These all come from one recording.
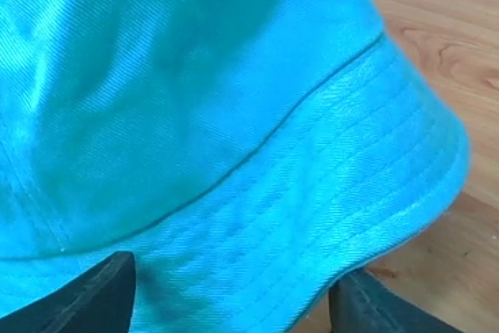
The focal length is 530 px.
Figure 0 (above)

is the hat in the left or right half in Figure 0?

left

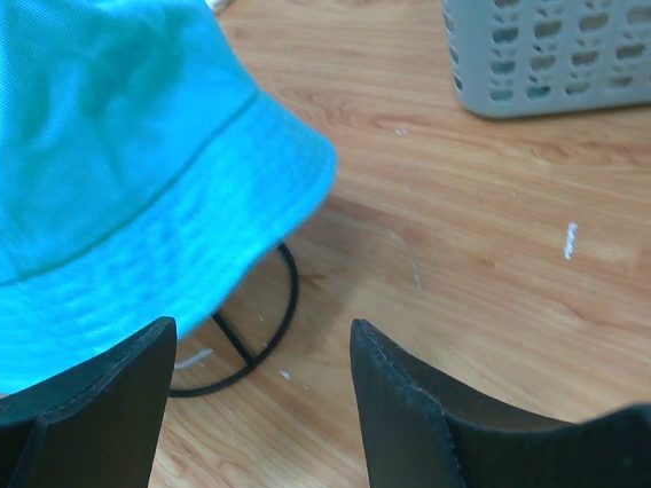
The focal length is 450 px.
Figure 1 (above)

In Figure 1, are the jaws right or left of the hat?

right

